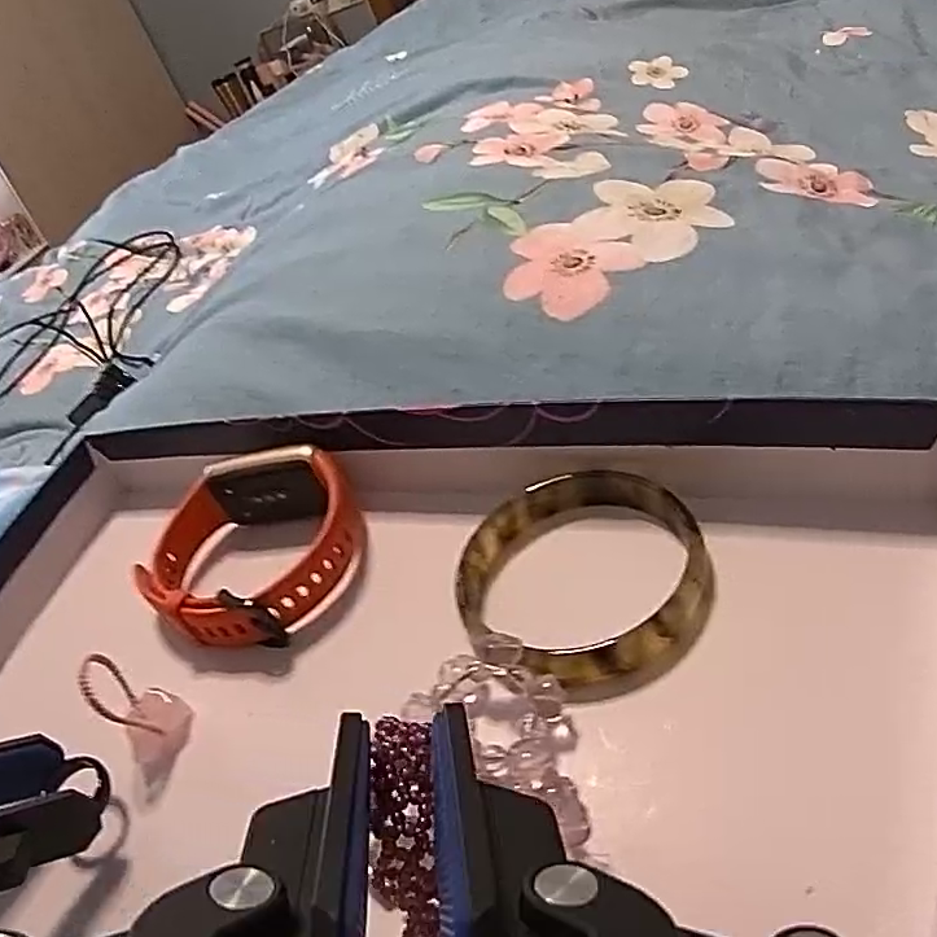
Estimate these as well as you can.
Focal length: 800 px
Q1. Judging by the image, how wide do you think the orange watch is?
A1. 7 centimeters

Q2. Looking at this photo, what's the depth of the orange watch?
A2. 24 centimeters

